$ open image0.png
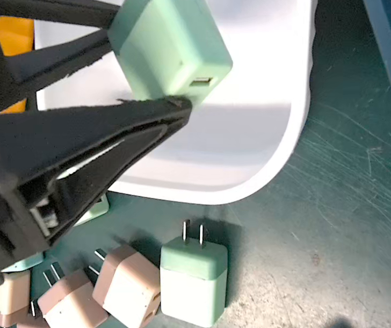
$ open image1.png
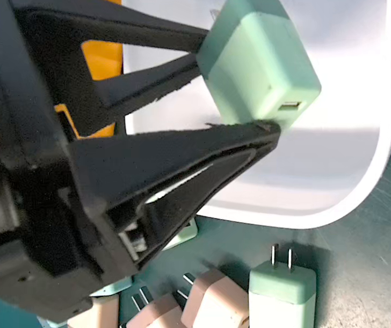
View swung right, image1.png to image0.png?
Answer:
Yes.
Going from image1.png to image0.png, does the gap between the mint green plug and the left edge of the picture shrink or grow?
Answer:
Shrink.
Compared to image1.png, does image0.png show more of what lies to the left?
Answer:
No.
